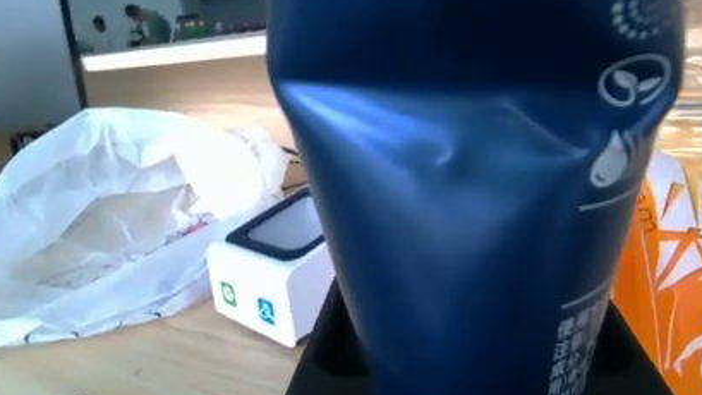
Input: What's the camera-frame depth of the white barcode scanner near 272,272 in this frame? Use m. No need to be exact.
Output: Approximately 0.33 m.
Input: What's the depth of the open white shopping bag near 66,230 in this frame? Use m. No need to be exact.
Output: Approximately 0.62 m.
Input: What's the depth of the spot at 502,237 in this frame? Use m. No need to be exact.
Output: Approximately 0.05 m.
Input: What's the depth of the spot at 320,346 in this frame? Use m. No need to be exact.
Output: Approximately 0.08 m.
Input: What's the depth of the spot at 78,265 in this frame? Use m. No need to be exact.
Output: Approximately 0.56 m.
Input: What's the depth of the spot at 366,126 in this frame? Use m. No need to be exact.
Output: Approximately 0.05 m.
